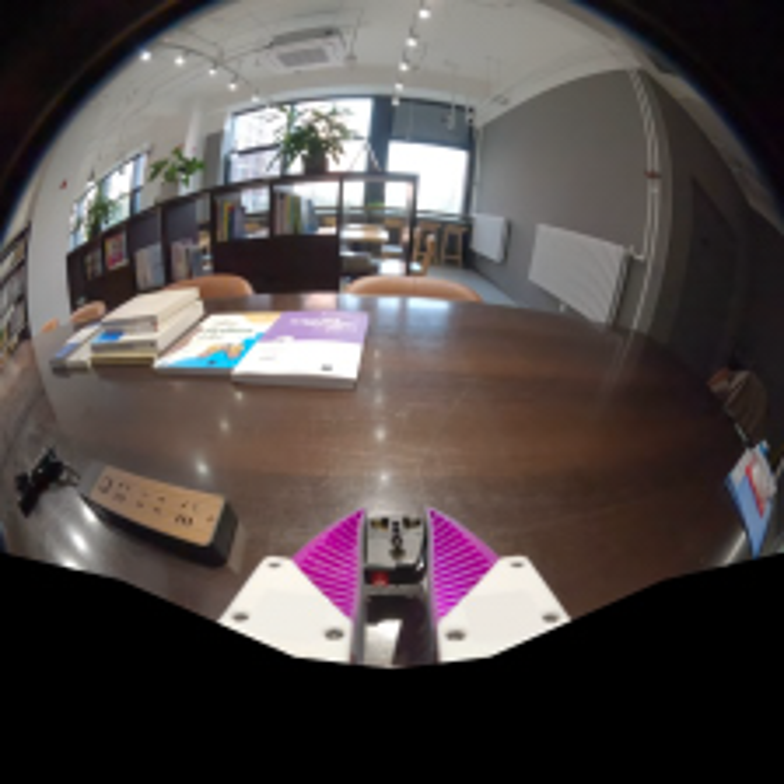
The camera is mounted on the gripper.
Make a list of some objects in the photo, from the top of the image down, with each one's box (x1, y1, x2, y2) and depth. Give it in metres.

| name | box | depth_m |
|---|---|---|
| dark wooden bookshelf | [66, 172, 420, 308] | 1.503 |
| white radiator | [472, 214, 508, 262] | 4.368 |
| white radiator | [528, 224, 626, 326] | 2.172 |
| brown chair | [441, 224, 466, 266] | 5.395 |
| brown chair | [168, 273, 256, 301] | 0.858 |
| brown chair | [346, 276, 483, 301] | 0.868 |
| purple and white book | [231, 312, 368, 388] | 0.490 |

